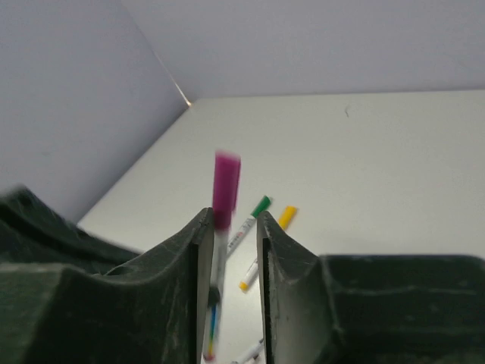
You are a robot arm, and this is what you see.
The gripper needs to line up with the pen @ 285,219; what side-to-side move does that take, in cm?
Approximately 5.7 cm right.
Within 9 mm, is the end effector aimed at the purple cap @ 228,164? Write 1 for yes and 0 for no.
0
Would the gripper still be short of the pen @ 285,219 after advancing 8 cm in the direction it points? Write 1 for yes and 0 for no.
1
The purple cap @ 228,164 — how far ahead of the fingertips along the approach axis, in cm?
About 1.3 cm.
